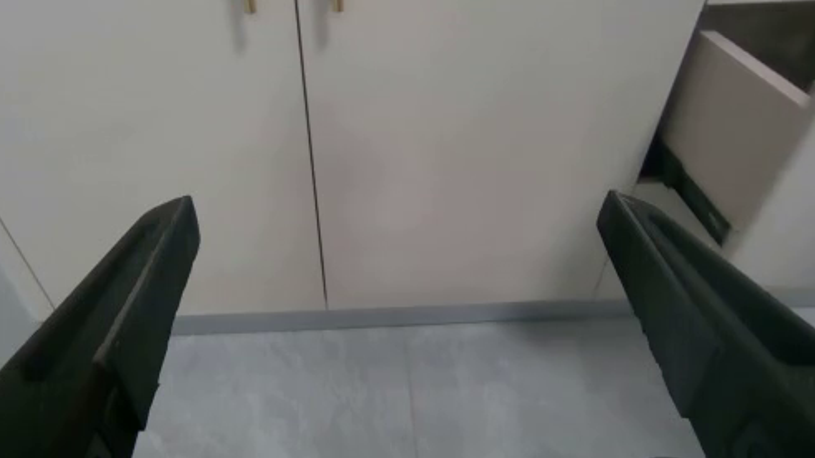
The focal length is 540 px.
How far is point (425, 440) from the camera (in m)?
0.830
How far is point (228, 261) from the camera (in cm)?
76.8
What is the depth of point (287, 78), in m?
0.585
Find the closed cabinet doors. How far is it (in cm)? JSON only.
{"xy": [380, 115], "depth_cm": 62.4}
